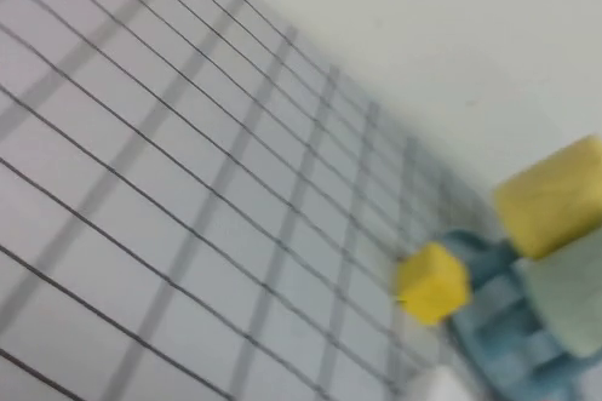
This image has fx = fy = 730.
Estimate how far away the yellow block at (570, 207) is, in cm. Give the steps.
Physical span ≈ 6.2 cm
Opposite edges: (544, 160), (585, 234)
Apparent span = √((585 - 544)² + (234 - 160)²) = 85 px
Depth = focal length × physical span / apparent span = 730 × 6.2 / 85 = 53.2 cm
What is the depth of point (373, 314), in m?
0.48
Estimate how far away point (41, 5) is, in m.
0.44
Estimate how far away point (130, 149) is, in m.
0.41
